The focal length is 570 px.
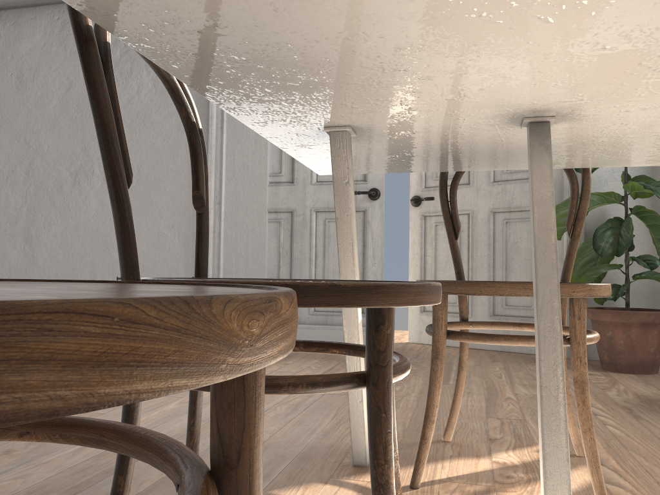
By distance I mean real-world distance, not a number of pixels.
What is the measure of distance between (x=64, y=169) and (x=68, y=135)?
250 mm

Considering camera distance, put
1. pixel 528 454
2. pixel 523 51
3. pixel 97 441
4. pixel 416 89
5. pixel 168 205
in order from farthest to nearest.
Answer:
pixel 168 205
pixel 528 454
pixel 416 89
pixel 523 51
pixel 97 441

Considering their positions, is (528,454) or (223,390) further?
(528,454)

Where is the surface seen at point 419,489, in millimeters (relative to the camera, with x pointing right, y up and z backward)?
(192, -511, -1232)

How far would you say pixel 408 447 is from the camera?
5.03 ft

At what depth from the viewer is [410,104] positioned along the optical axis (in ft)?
3.17

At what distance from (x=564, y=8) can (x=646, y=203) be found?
3083 millimetres

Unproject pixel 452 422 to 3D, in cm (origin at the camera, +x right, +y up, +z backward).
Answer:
(34, -47, -158)

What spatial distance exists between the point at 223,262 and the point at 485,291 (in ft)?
9.55

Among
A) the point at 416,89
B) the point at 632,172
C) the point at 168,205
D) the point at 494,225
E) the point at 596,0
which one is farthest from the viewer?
the point at 168,205

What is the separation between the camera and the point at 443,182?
1631mm

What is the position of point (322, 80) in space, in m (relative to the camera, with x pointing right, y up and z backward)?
(-0.01, 0.26, -0.86)

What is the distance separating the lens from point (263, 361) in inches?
8.6

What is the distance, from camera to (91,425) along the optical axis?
447 millimetres

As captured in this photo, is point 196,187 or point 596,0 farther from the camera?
point 196,187

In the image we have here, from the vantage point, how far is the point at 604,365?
2.90 meters

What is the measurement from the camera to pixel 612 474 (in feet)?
4.42

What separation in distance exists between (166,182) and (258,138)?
2.42ft

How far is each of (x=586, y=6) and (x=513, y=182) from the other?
3.09m

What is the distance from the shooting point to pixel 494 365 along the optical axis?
300cm

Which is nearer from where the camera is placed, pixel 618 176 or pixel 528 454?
pixel 528 454

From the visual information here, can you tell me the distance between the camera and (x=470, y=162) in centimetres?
145

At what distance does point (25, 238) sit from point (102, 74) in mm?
4096
